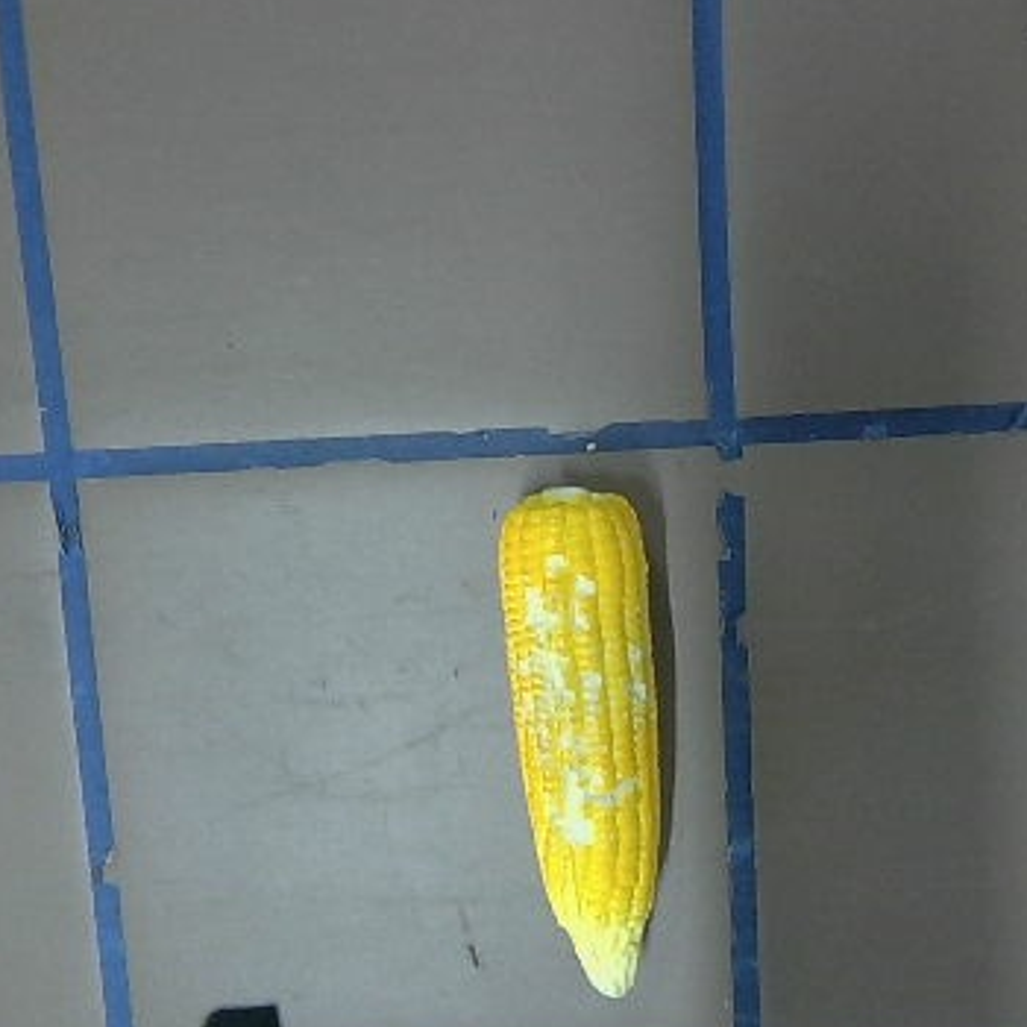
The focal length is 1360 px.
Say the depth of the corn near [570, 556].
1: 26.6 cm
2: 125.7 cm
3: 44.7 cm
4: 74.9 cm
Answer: 3: 44.7 cm
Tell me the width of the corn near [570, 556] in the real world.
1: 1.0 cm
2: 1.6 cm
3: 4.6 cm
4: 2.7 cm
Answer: 3: 4.6 cm
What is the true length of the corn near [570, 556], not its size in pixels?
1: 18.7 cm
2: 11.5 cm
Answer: 1: 18.7 cm
